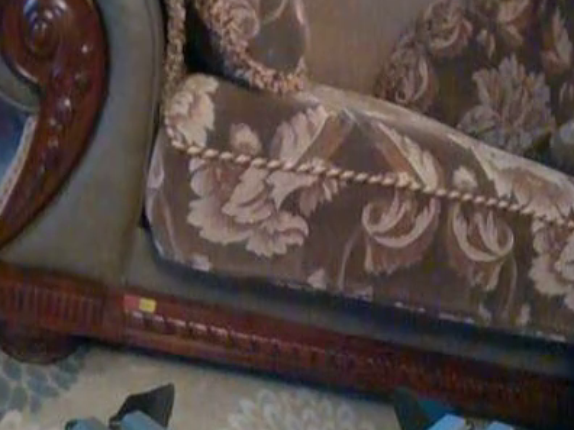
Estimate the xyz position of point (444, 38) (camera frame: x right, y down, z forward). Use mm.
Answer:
(452, -382, 1403)

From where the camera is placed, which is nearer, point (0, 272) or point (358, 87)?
point (0, 272)

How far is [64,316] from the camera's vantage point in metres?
0.803

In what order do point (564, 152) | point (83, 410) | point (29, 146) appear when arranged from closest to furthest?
point (29, 146), point (83, 410), point (564, 152)

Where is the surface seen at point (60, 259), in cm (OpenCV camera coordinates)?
(-38.7, 5.7, 78.1)

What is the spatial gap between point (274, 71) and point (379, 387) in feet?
1.716

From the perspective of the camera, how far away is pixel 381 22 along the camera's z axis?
5.161 feet

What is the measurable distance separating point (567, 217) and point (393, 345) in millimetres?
360

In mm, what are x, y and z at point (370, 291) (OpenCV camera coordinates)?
(141, 98, 806)

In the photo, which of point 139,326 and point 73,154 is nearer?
point 73,154

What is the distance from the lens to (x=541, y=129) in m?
1.471

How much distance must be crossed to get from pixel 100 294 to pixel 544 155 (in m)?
1.270

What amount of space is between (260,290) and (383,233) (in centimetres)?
23.9

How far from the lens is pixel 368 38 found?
1.553 m

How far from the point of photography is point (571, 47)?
1.490 metres

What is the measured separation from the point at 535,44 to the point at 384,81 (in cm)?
45.5

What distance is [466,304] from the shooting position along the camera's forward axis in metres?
0.845

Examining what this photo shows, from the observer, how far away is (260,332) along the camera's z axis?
0.893 meters

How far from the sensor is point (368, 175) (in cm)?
77.3

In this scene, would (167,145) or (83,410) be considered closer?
(167,145)

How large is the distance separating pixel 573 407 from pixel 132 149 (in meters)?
1.052

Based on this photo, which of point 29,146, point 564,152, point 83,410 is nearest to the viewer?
point 29,146

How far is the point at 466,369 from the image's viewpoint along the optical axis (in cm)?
101.3
